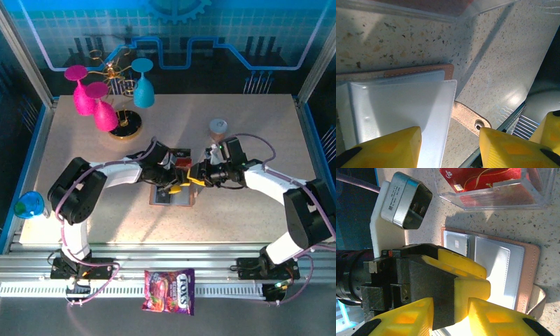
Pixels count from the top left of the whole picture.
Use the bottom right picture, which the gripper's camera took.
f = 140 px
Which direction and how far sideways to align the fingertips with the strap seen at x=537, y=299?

85 millimeters to the right

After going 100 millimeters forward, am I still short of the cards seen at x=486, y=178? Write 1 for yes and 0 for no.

0

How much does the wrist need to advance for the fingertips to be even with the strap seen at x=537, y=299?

31 millimeters

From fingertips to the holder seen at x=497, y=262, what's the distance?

86 millimeters

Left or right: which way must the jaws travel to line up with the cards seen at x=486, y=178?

Right

